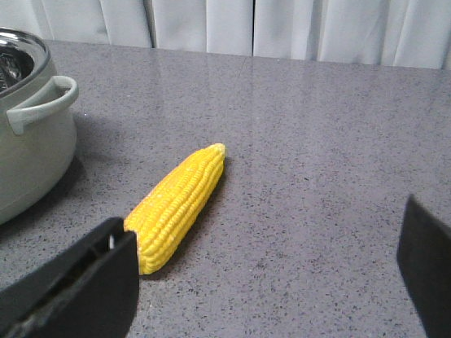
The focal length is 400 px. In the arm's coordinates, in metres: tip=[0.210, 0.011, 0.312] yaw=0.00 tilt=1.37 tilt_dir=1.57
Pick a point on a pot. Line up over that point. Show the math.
Pot: pixel (37, 122)
Going straight down, the gripper lands: below the picture
Offset right in the picture: about -0.205 m
Offset up in the picture: about 0.234 m
Picture right, in the arm's axes = (cos(yaw), sin(yaw)) = (cos(0.00), sin(0.00)) = (1.000, 0.000)
Picture up, in the arm's axes = (-sin(yaw), cos(yaw)) = (0.000, 1.000)
Move = offset right * picture right + offset up * picture up = -0.205 * (1.000, 0.000) + 0.234 * (0.000, 1.000) = (-0.205, 0.234) m
Target = tip + move = (0.210, 0.011) + (-0.205, 0.234) = (0.005, 0.245) m
Length of the move = sqrt((-0.205)^2 + 0.234^2) = 0.311 m
Already lined up (within 0.02 m)? 0.311 >= 0.02, so no
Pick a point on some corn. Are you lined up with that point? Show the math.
Corn: pixel (165, 215)
Going straight down, the gripper lands: below the picture
Offset right in the picture: about -0.084 m
Offset up in the picture: about 0.177 m
Picture right, in the arm's axes = (cos(yaw), sin(yaw)) = (cos(0.00), sin(0.00)) = (1.000, 0.000)
Picture up, in the arm's axes = (-sin(yaw), cos(yaw)) = (0.000, 1.000)
Move = offset right * picture right + offset up * picture up = -0.084 * (1.000, 0.000) + 0.177 * (0.000, 1.000) = (-0.084, 0.177) m
Target = tip + move = (0.210, 0.011) + (-0.084, 0.177) = (0.126, 0.188) m
Length of the move = sqrt((-0.084)^2 + 0.177^2) = 0.196 m
Lined up (within 0.02 m)? 0.196 >= 0.02, so no
